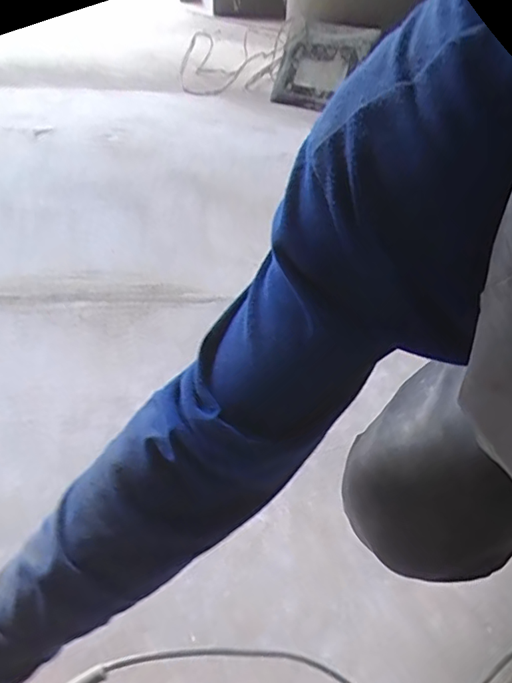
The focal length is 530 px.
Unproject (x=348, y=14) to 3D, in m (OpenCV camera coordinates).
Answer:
(0.273, -0.968, 1.562)

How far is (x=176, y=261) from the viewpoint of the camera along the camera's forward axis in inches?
39.84

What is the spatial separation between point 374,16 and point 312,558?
158.5 cm

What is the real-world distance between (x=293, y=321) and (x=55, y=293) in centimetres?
72.5

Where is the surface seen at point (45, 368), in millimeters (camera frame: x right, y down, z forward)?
(-309, 39, 773)

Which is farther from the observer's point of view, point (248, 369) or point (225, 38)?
point (225, 38)

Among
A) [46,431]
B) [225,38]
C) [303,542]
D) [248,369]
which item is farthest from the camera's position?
[225,38]

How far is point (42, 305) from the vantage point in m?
0.888

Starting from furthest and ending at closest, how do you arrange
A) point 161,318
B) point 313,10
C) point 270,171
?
point 313,10
point 270,171
point 161,318

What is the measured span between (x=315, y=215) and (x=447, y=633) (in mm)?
473

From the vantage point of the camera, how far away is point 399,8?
1568 millimetres

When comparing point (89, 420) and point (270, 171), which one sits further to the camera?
point (270, 171)

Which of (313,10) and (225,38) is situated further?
(225,38)

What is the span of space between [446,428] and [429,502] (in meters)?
0.055

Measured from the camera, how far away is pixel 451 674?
0.498 meters

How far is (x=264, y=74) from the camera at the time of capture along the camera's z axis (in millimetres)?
1778

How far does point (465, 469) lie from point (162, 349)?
0.547 m

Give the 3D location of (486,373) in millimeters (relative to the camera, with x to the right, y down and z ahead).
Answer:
(115, 16, 264)

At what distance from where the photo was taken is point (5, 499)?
62.7 cm

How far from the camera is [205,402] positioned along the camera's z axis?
12.14 inches

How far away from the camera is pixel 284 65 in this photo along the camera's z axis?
162.0cm

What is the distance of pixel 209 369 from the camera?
0.315 meters

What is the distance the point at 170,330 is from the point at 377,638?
0.525m
